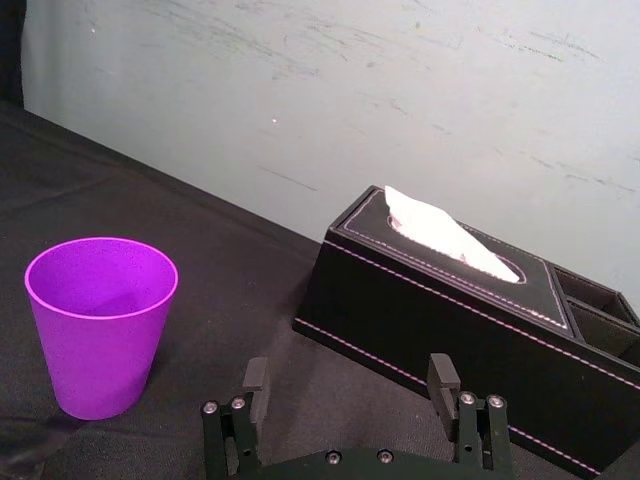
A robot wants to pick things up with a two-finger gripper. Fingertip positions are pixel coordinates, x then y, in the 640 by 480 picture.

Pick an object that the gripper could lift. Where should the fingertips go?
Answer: [[0, 323], [191, 315]]

